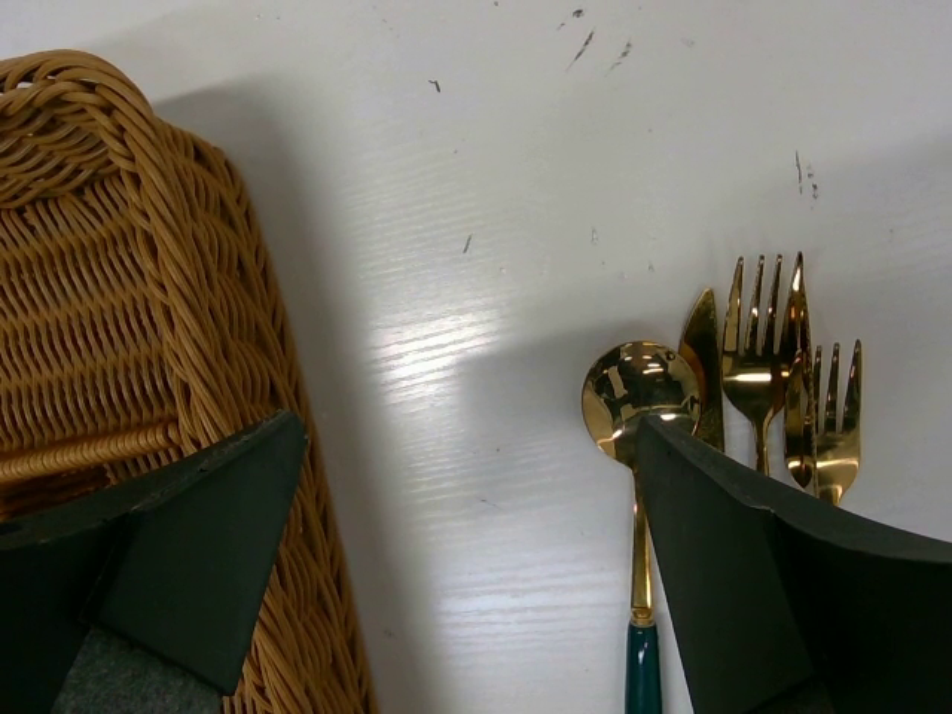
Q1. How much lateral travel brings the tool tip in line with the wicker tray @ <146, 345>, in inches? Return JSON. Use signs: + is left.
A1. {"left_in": 5.5}

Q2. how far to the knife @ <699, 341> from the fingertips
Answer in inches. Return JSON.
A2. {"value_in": 3.8}

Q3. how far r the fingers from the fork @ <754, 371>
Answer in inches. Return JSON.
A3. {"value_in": 4.2}

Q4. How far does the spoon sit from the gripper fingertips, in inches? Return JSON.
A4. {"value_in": 2.4}

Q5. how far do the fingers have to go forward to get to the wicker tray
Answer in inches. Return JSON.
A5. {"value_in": 3.0}

